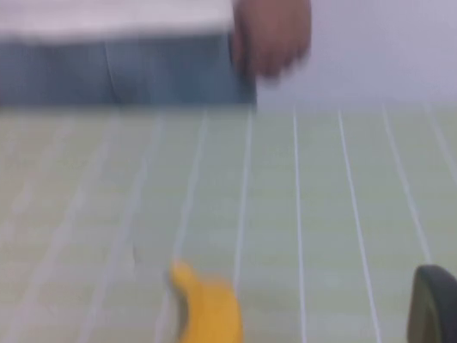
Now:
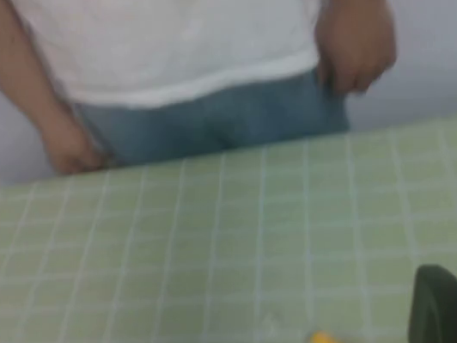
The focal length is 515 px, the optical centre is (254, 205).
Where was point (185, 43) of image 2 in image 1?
out of view
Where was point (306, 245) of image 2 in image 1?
[189, 189]
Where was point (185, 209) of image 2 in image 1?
[62, 151]
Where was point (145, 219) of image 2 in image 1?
[11, 154]
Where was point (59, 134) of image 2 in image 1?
out of view
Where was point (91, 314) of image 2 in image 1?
out of view
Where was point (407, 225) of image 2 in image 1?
[297, 183]
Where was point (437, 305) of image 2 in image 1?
on the gripper
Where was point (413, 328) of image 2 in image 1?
on the gripper
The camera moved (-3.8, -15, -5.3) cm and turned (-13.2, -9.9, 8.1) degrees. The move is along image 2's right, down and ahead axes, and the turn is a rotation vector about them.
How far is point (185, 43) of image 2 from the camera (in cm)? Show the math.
In image 1: out of view, so can't triangulate
Estimated depth ≈ 53.3 cm
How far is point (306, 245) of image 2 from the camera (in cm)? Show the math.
In image 1: (189, 189)
Lens distortion: small
Without the rotation = (189, 189) rotated by (13.2, 9.9, -8.1) degrees = (268, 71)
Parallax in y = 71 - 245 = -174 px
Pixels from centre = 71 - 205 = -134 px
Depth = (focal length · move down - pixels from centre · move ahead) / parallax = (515 · (-15) - (-134) · (-5.3)) / (-174) = (-7725 - 710.2) / (-174) = -8435.2 / (-174) = 48.5 cm
